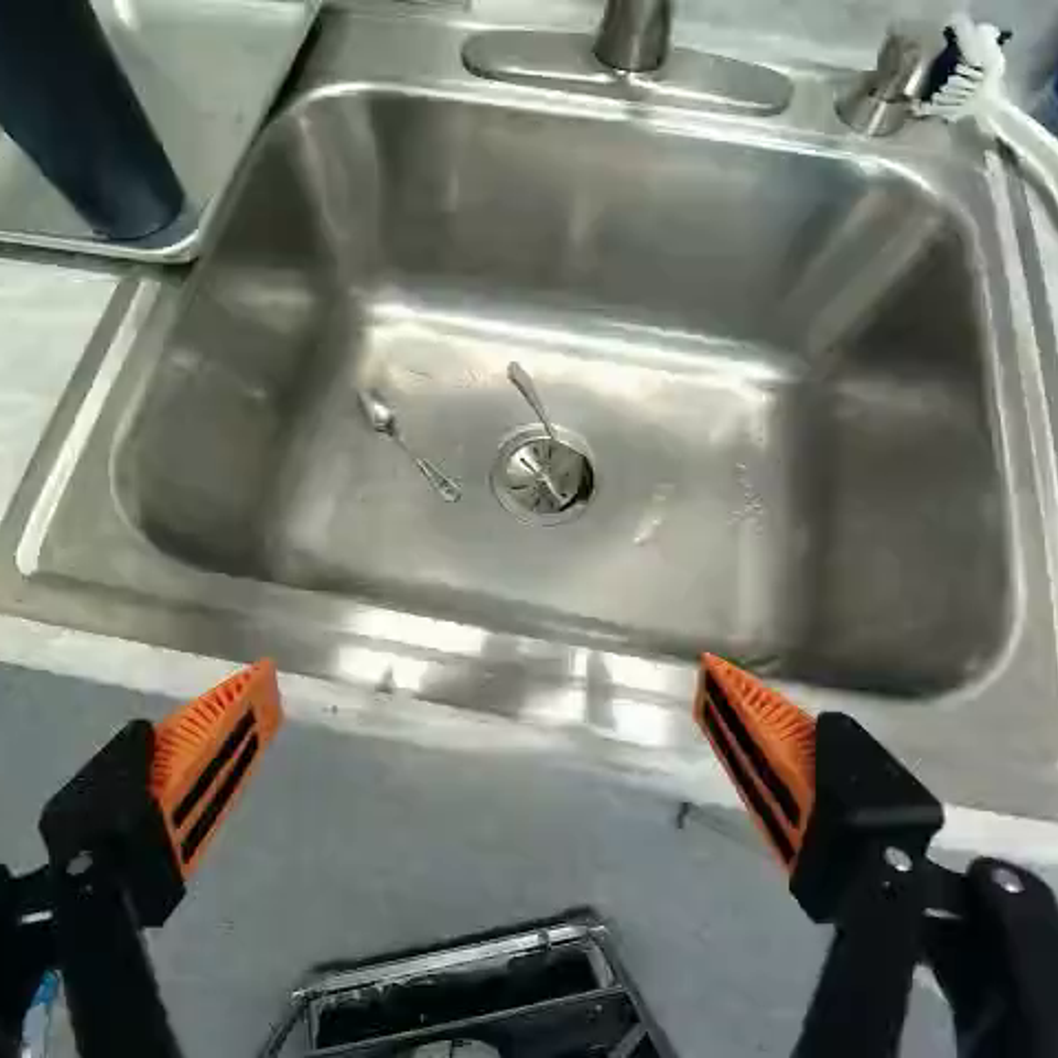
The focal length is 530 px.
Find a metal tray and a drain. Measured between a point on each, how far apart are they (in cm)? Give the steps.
Metal tray: at (206, 65), depth ~ 41.8 cm
Drain: at (543, 479), depth ~ 54.5 cm
Offset across the image ~ 43.0 cm
Depth offset = 54.5 - 41.8 = 12.7 cm
Distance = sqrt(offset across the image**2 + depth offset**2) = sqrt(43.0**2 + 12.7**2) = 44.8 cm
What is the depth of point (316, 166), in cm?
45.6
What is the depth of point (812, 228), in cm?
44.8
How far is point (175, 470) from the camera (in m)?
0.368
